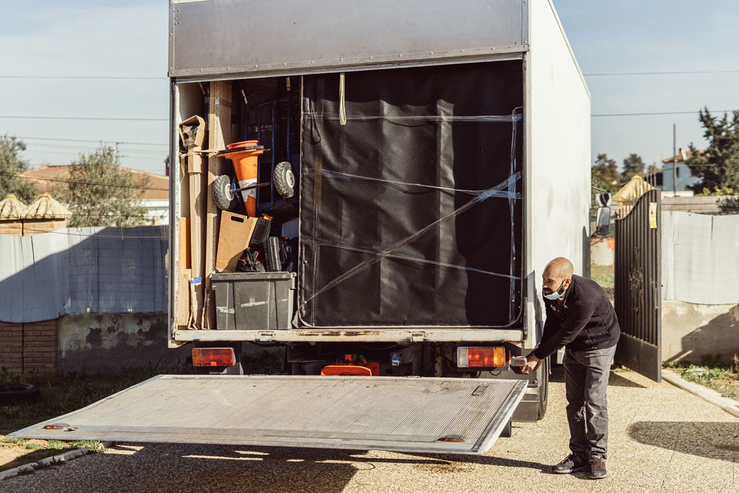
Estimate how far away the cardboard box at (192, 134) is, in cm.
644.5
